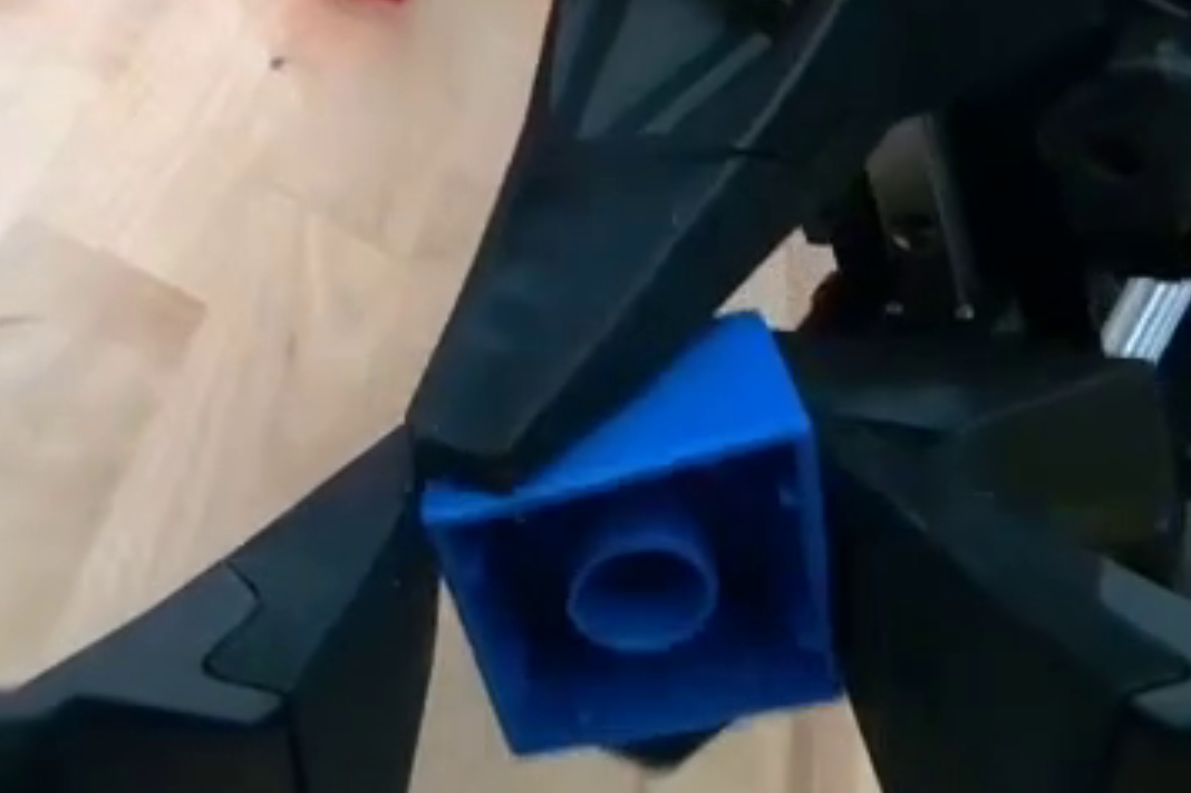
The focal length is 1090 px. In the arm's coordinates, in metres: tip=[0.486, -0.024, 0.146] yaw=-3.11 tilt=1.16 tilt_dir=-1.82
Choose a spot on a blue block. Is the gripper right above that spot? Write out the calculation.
Blue block: pixel (633, 573)
Where the gripper would land: (620, 490)
Error right in the image: about -0.004 m
Error up in the image: about -0.014 m
Image right, in the arm's axes = (cos(yaw), sin(yaw)) = (cos(-3.11), sin(-3.11)) = (-1.000, -0.032)
Image up, in the arm's axes = (-sin(yaw), cos(yaw)) = (0.032, -1.000)
Move = error right * image right + error up * image up = -0.004 * (-1.000, -0.032) + (-0.014) * (0.032, -1.000) = (0.004, 0.014) m
Target = tip + move = (0.486, -0.024) + (0.004, 0.014) = (0.490, -0.010) m
Length of the move = sqrt(0.004^2 + 0.014^2) = 0.015 m
Lined up (within 0.02 m)? 0.015 < 0.02, so yes
